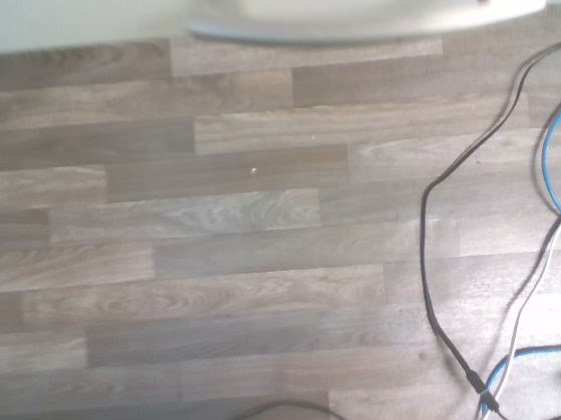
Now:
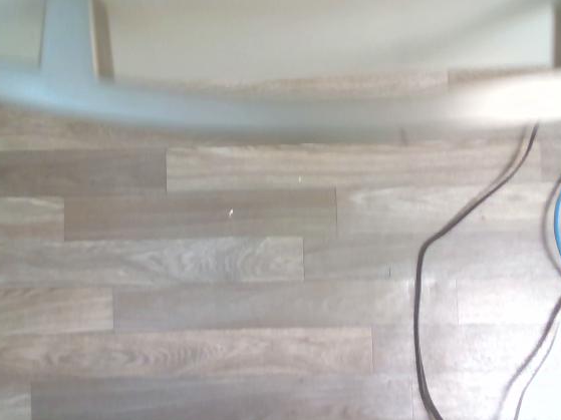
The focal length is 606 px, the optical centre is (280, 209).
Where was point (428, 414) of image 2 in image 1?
[436, 336]
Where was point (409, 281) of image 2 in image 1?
[415, 221]
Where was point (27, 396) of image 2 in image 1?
[82, 339]
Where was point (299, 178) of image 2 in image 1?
[312, 136]
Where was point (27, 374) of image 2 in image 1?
[82, 320]
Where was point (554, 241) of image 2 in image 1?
[542, 179]
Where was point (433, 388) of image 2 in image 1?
[439, 313]
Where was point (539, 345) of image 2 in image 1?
[533, 271]
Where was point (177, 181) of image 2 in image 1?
[204, 145]
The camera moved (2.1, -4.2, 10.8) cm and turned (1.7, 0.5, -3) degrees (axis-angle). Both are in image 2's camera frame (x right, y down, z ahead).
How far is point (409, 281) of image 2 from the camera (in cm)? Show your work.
Same point in image 1: (415, 221)
Lens distortion: small
Without the rotation = (415, 221) rotated by (-1.7, -0.5, 3) degrees = (408, 246)
Disparity in y = 246 − 281 = -35 px
Pixels from centre = 246 − 209 = 37 px
Depth = (focal length × move down − pixels from centre × move ahead) / disparity = (606 × (-4.2) − 37 × 10.8) / (-35) = (-2545.2 − 399.6) / (-35) = -2944.8 / (-35) = 84.1 cm
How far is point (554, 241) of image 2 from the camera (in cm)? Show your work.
Same point in image 1: (542, 179)
Lens distortion: small
Without the rotation = (542, 179) rotated by (-1.7, -0.5, 3) degrees = (536, 211)
Disparity in y = 211 − 241 = -30 px
Pixels from centre = 211 − 209 = 2 px
Depth = (focal length × move down − pixels from centre × move ahead) / disparity = (606 × (-4.2) − 2 × 10.8) / (-30) = (-2545.2 − 21.6) / (-30) = -2566.8 / (-30) = 85.6 cm
